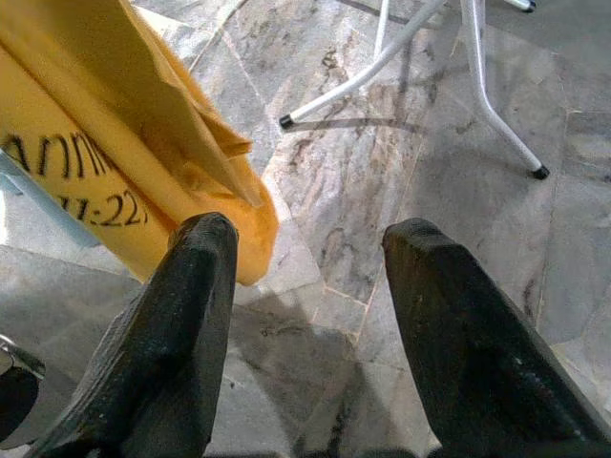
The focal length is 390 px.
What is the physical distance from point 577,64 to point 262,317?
0.99 meters

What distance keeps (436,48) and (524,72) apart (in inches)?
8.83

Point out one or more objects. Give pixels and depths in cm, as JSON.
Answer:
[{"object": "cloth", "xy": [96, 123], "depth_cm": 18.7}]

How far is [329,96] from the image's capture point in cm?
84.5

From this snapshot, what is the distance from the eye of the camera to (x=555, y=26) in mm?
1016

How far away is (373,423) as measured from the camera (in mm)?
661

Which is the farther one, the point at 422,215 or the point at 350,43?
the point at 350,43

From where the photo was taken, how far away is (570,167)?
856 millimetres

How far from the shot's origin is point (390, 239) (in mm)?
96

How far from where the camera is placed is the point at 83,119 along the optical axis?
183mm

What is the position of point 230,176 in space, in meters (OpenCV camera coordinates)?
(-0.047, -0.031, 0.245)

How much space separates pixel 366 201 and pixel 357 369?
1.110 ft

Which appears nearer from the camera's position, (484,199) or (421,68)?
(484,199)

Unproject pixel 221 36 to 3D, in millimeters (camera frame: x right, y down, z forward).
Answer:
(-222, -506, 1028)

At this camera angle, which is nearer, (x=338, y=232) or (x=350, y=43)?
(x=338, y=232)

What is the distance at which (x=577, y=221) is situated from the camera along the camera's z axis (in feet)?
2.65

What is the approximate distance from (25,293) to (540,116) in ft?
3.87

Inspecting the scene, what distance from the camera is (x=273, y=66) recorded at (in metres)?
0.98
